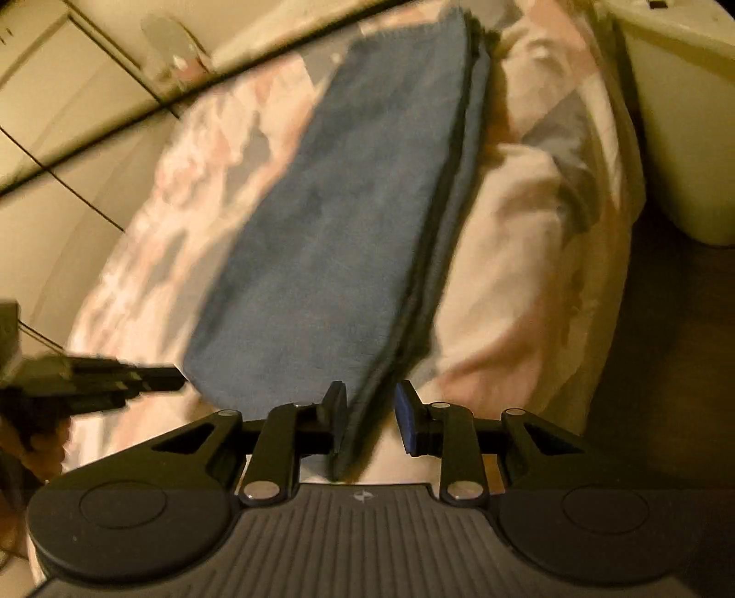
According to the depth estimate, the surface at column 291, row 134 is 50 cm from the camera.
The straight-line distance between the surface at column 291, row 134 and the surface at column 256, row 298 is 33 cm.
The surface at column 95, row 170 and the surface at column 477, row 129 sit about 224 cm from each other.
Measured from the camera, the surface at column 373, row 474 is 18 cm away.
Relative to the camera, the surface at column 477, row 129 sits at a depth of 24 cm.
